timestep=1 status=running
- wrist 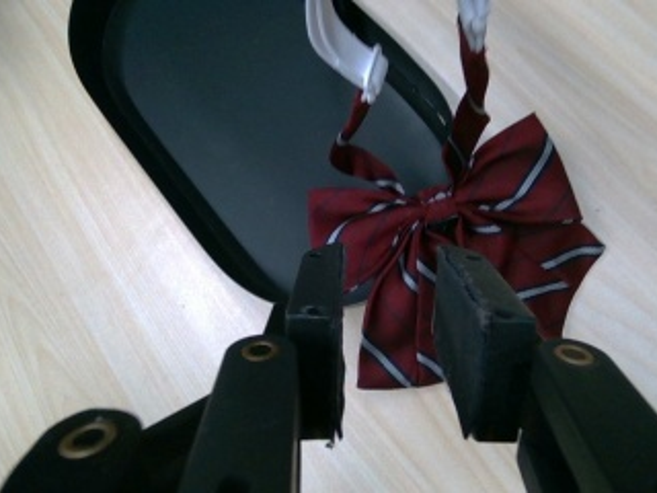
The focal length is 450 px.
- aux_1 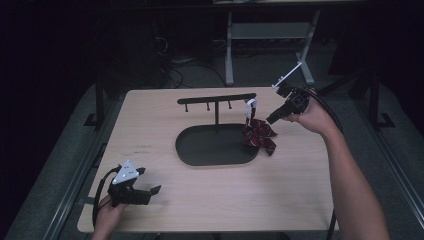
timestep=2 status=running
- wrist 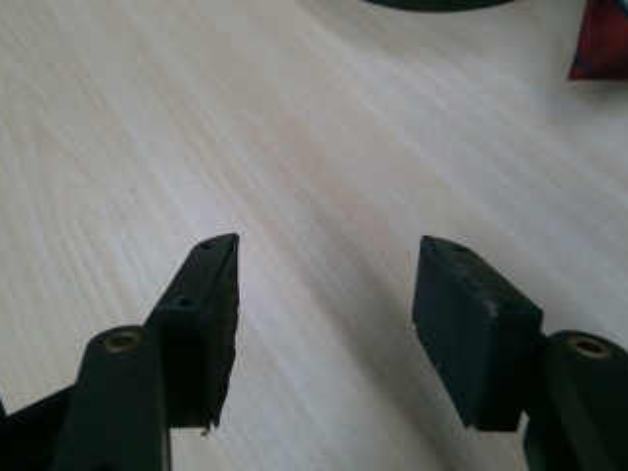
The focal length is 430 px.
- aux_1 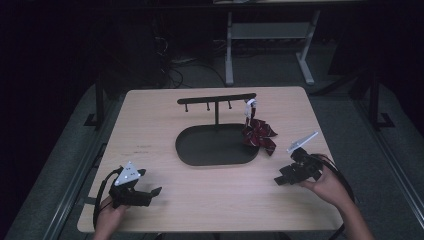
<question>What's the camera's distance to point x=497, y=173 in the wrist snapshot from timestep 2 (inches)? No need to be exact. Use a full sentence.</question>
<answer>The camera depth at point x=497, y=173 in the wrist snapshot from timestep 2 is 6 in.</answer>
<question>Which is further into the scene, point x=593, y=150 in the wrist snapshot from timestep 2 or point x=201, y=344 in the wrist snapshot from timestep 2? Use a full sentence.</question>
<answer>From the camera's viewpoint, the farther of point x=593, y=150 in the wrist snapshot from timestep 2 and point x=201, y=344 in the wrist snapshot from timestep 2 is point x=593, y=150 in the wrist snapshot from timestep 2.</answer>
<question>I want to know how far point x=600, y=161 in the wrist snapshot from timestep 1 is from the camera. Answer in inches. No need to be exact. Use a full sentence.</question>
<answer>Looking through the camera, point x=600, y=161 in the wrist snapshot from timestep 1 is about 9 in away.</answer>
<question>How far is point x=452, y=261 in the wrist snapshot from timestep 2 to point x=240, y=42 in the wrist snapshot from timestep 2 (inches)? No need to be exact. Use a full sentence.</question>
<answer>Point x=452, y=261 in the wrist snapshot from timestep 2 and point x=240, y=42 in the wrist snapshot from timestep 2 are 5 in apart.</answer>
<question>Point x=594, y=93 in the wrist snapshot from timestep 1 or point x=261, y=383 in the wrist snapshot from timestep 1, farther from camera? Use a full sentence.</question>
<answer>Of point x=594, y=93 in the wrist snapshot from timestep 1 and point x=261, y=383 in the wrist snapshot from timestep 1, the one sitting further away is point x=594, y=93 in the wrist snapshot from timestep 1.</answer>
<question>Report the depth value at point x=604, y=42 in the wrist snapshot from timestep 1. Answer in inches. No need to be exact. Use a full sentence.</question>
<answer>Point x=604, y=42 in the wrist snapshot from timestep 1 lies at roughly 10 in from the camera.</answer>
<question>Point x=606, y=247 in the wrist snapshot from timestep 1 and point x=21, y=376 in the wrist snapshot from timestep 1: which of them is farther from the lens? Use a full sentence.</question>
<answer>Comparing point x=21, y=376 in the wrist snapshot from timestep 1 and point x=606, y=247 in the wrist snapshot from timestep 1, the more distant object is point x=21, y=376 in the wrist snapshot from timestep 1.</answer>
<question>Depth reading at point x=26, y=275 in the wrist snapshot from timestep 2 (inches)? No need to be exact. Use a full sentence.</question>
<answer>By my estimate, point x=26, y=275 in the wrist snapshot from timestep 2 is 7 in from the camera.</answer>
